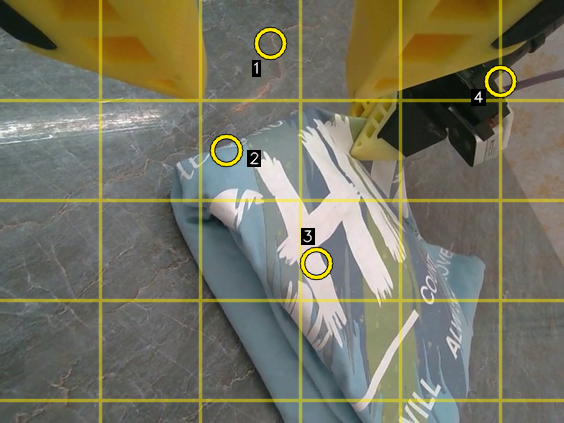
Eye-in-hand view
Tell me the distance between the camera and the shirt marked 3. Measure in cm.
About 18.2 centimetres
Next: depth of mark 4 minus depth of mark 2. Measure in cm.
About 44.5 centimetres
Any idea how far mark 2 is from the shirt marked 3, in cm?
About 7.6 centimetres
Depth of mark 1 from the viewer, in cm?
About 30.1 centimetres
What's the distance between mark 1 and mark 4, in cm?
About 53.3 centimetres
